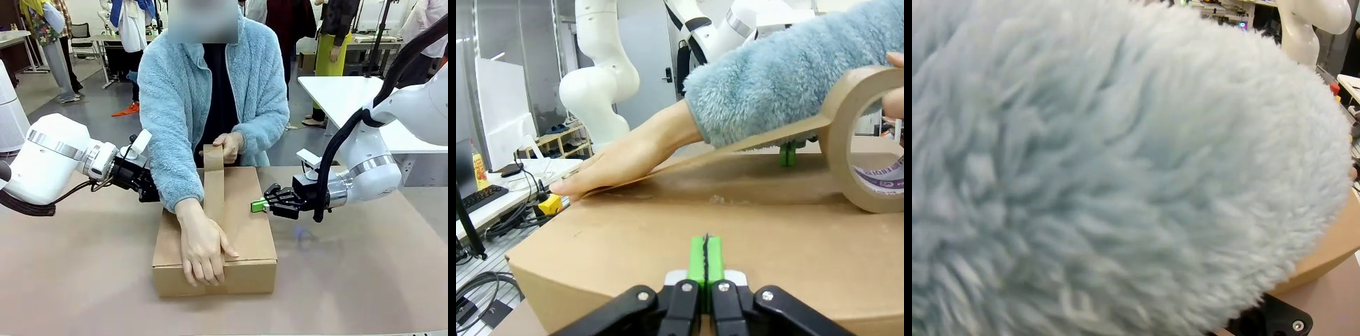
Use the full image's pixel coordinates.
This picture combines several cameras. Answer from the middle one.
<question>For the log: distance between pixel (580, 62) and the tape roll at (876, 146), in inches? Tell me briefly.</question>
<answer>My estimate is 184.3 inches.</answer>
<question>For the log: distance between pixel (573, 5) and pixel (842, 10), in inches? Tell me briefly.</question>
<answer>My estimate is 145.0 inches.</answer>
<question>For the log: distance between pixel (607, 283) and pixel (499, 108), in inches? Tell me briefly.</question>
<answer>My estimate is 37.3 inches.</answer>
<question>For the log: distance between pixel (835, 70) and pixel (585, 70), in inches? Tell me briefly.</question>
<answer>My estimate is 23.2 inches.</answer>
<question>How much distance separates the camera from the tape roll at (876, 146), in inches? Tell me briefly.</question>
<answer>Approximately 12.2 inches.</answer>
